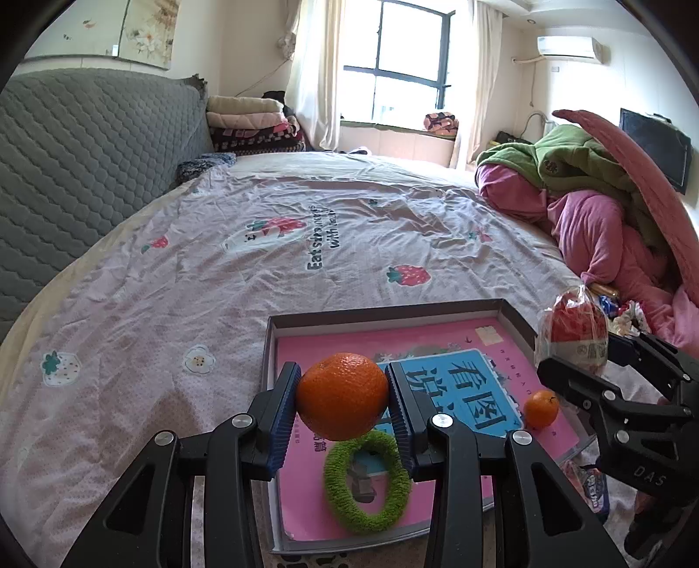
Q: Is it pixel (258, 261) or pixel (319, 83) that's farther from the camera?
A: Pixel (319, 83).
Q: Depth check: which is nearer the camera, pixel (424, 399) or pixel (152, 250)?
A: Pixel (424, 399).
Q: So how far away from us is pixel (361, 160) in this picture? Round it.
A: 1.30 meters.
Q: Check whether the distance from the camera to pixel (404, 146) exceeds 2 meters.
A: Yes.
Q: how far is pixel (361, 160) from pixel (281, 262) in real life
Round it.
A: 1.14 meters.
